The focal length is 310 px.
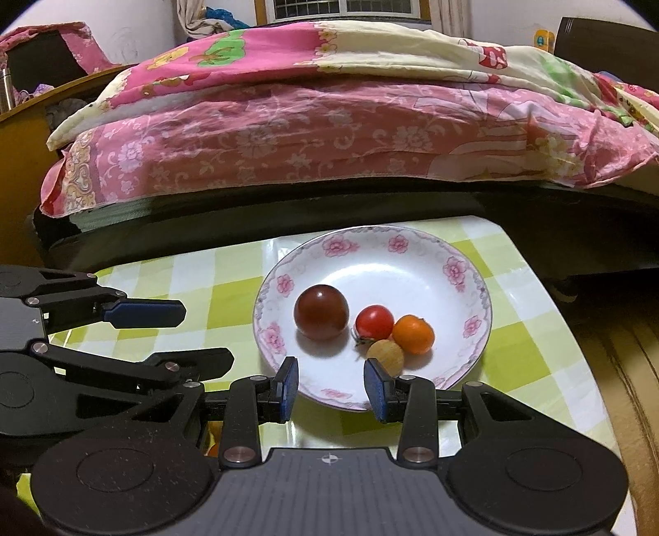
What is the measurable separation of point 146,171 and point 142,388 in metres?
0.29

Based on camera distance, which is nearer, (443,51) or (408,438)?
(408,438)

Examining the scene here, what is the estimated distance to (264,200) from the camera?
0.32m

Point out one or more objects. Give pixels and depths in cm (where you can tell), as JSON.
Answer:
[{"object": "tan longan", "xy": [385, 357]}, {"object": "orange fruit", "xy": [413, 334], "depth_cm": 20.1}, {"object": "red tomato", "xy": [374, 323], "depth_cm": 21.7}, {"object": "dark red plum", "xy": [321, 312], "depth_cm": 21.8}]

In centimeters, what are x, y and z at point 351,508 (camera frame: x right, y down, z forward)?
(0.3, 3.5, 4.0)

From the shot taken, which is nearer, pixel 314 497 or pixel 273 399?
pixel 314 497

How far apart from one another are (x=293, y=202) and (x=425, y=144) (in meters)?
0.15

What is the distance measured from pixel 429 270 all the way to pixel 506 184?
0.580ft

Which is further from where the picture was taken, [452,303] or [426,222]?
[426,222]

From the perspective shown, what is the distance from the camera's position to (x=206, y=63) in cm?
30.9

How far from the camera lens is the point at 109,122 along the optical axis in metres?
0.29

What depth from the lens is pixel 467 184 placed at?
0.32m

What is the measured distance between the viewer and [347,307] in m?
0.23

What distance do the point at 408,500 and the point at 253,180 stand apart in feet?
1.07

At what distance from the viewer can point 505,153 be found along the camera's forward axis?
0.932 ft

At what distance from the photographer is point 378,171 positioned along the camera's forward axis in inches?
11.88

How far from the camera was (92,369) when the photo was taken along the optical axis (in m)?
0.09

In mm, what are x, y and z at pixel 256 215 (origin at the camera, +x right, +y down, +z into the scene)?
(-84, -82, 324)
